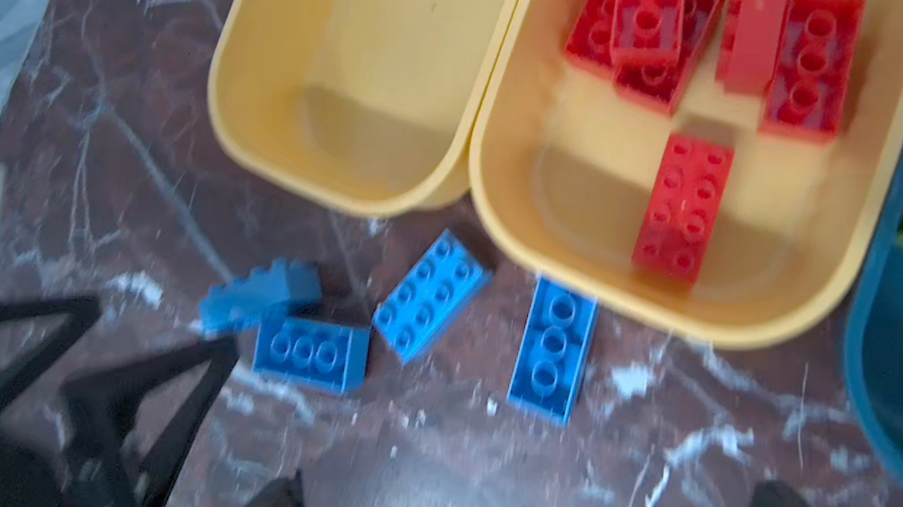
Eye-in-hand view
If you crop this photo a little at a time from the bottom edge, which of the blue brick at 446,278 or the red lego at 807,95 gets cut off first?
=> The blue brick
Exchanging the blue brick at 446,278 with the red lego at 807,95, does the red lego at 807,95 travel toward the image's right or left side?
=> Left
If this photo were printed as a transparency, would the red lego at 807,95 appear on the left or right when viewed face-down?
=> Left
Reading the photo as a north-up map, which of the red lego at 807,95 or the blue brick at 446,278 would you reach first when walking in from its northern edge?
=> The red lego
